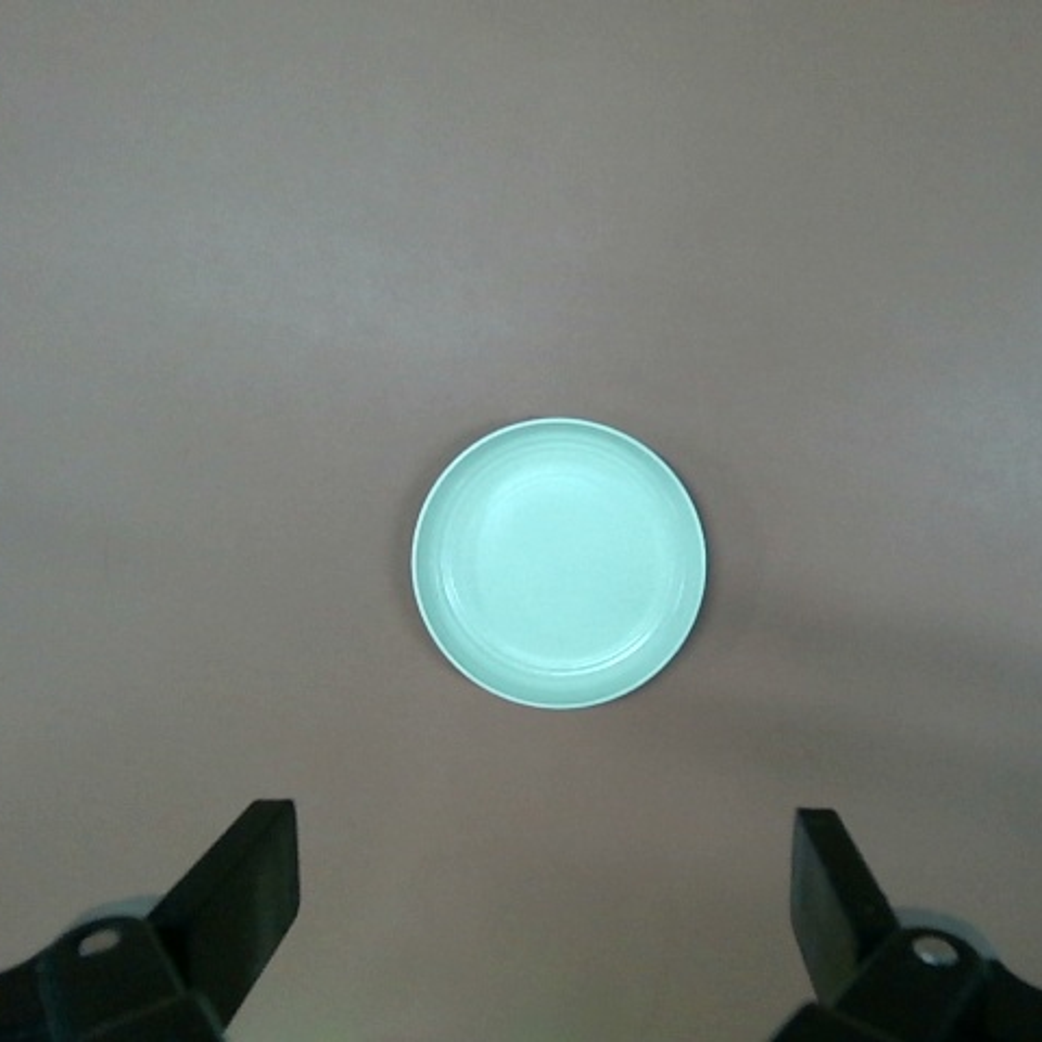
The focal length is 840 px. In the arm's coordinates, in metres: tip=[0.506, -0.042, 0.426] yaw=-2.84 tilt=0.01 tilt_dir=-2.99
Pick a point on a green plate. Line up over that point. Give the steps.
Green plate: pixel (561, 561)
Spot straight below the gripper: (581, 565)
Offset right in the picture: about -0.014 m
Offset up in the picture: about 0.003 m
Picture right, in the arm's axes = (cos(yaw), sin(yaw)) = (cos(-2.84), sin(-2.84)) = (-0.955, -0.297)
Picture up, in the arm's axes = (-sin(yaw), cos(yaw)) = (0.297, -0.955)
Move = offset right * picture right + offset up * picture up = -0.014 * (-0.955, -0.297) + 0.003 * (0.297, -0.955) = (0.014, 0.001) m
New position = tip + move = (0.506, -0.042) + (0.014, 0.001) = (0.520, -0.041) m
Length of the move = sqrt(0.014^2 + 0.001^2) = 0.014 m
Already lined up (within 0.02 m)? 0.014 < 0.02, so yes
